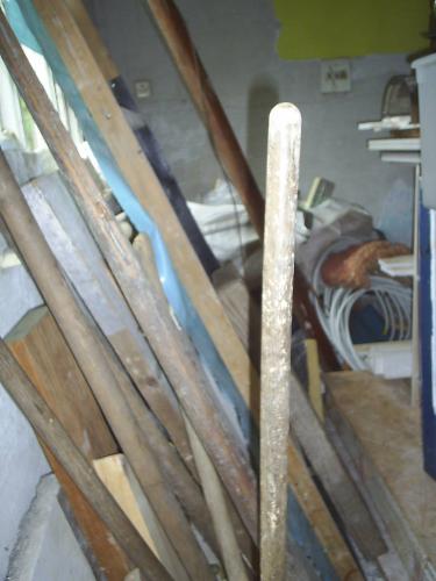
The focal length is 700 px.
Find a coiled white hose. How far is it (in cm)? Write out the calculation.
Pixel: (348, 298)
Edge pixels: (312, 285), (411, 331)
Size in the image = √((411 - 312)² + (331 - 285)²) = 109 px
Real size ≈ 38.9 cm
Depth = focal length · real size / size in the image = 700 · 38.9 / 109 = 249.8 cm
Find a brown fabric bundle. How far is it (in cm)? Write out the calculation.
Pixel: (358, 263)
Edge pixels: (322, 279), (404, 244)
Size in the image = √((404 - 322)² + (279 - 244)²) = 89 px
Real size ≈ 31.2 cm
Depth = focal length · real size / size in the image = 700 · 31.2 / 89 = 245.4 cm
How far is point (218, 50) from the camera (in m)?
2.923
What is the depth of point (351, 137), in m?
3.066
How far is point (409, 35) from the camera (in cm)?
293.9
